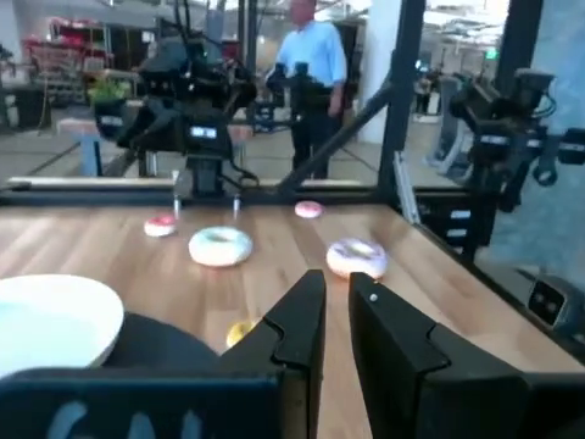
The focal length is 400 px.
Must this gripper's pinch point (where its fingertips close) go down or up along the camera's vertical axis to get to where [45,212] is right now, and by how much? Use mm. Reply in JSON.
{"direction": "up", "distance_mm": 31}

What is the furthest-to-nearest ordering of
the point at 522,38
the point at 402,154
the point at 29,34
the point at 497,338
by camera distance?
the point at 29,34 → the point at 522,38 → the point at 402,154 → the point at 497,338

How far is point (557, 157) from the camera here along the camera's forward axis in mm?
675

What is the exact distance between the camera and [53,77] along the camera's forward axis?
4.032 meters

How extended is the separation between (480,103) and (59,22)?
4396 mm

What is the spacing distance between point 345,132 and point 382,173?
0.114m

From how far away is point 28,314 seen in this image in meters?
0.403

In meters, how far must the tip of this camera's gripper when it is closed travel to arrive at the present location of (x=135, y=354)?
0.313

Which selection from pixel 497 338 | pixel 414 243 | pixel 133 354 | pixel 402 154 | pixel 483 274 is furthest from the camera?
pixel 402 154

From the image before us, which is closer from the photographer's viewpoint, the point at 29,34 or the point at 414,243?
the point at 414,243

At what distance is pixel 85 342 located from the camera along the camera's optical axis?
36.7 centimetres

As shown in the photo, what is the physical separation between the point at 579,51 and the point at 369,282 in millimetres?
2244

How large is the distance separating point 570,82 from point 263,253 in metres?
1.959

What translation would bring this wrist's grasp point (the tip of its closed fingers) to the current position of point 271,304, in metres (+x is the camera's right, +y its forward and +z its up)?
(-0.038, 0.343, -0.077)

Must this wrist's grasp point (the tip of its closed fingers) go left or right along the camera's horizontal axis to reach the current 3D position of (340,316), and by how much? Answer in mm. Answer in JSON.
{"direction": "right", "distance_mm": 39}

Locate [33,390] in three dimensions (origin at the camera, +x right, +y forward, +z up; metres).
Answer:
(-0.023, 0.035, -0.015)

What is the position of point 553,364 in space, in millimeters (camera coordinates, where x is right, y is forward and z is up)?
(258, 374, -142)

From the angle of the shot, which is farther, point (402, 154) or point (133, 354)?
point (402, 154)

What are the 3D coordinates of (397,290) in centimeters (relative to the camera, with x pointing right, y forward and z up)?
(13.3, 49.1, -9.0)

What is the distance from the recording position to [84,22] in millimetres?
3929

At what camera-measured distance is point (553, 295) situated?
1.331 feet

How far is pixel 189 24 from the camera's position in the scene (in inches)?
24.04

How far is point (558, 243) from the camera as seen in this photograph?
77.47 inches

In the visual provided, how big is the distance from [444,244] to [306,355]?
24.52 inches

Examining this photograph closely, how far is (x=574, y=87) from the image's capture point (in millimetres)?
1791

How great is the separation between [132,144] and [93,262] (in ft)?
0.533
